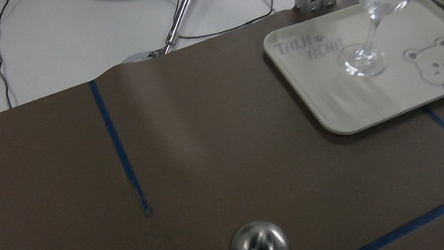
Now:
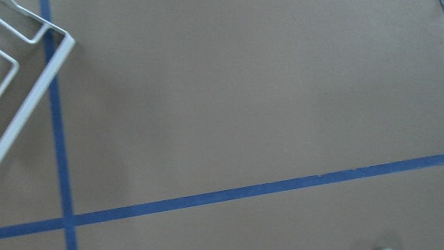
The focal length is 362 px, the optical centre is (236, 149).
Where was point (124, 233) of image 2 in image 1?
out of view
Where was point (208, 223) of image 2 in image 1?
out of view
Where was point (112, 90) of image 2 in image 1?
out of view
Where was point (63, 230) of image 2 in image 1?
out of view
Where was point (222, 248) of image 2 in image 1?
out of view
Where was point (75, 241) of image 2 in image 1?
out of view
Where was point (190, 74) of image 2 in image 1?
out of view
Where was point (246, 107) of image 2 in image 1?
out of view
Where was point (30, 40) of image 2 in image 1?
out of view
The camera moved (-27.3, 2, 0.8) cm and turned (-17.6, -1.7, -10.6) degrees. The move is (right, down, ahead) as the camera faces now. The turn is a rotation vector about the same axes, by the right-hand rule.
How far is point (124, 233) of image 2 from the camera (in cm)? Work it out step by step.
Match in image 1: out of view, so can't triangulate
Depth: about 34.8 cm
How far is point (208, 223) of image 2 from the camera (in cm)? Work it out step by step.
Match in image 1: out of view, so can't triangulate
Depth: about 34.8 cm
